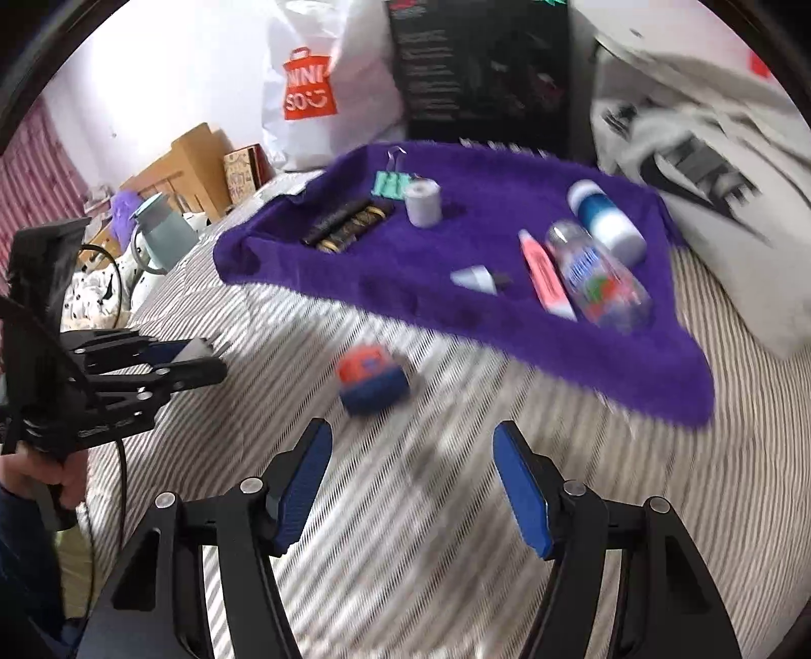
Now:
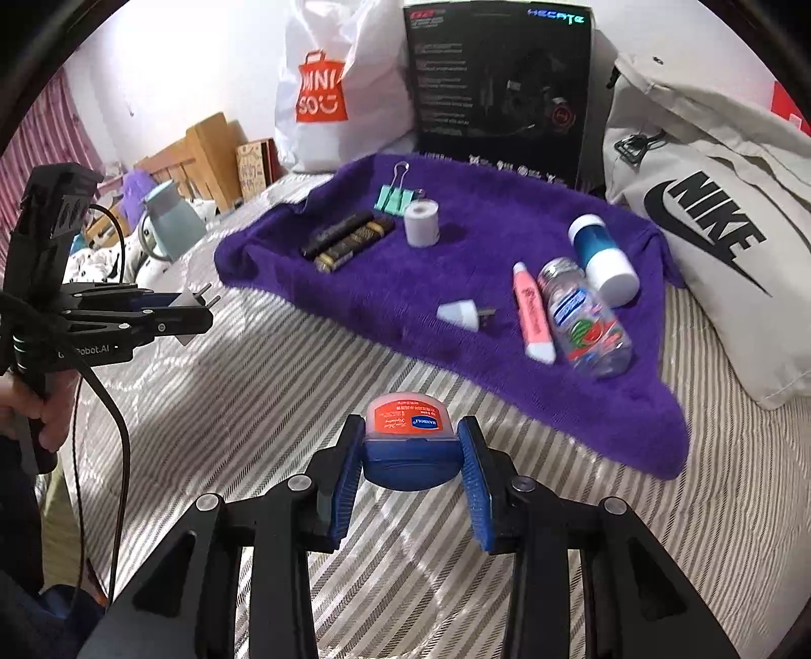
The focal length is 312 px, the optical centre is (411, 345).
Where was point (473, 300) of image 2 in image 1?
[485, 266]
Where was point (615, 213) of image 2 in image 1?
[610, 180]
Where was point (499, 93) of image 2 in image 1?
[486, 75]
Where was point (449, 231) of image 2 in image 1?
[450, 211]
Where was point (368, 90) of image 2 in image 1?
[355, 83]
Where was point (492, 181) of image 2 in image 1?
[486, 160]
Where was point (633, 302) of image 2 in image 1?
[642, 261]
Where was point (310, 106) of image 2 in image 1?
[298, 103]
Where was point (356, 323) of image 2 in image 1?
[368, 301]
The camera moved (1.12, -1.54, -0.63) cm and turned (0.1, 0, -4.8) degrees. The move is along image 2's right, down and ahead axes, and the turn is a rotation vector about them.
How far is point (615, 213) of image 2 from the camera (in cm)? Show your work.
Match in image 1: (610, 180)
Lens distortion: too large to triangulate
Depth by eye ≈ 22.1 cm
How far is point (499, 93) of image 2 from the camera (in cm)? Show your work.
Match in image 1: (486, 75)
Lens distortion: too large to triangulate
Depth by eye ≈ 24.6 cm
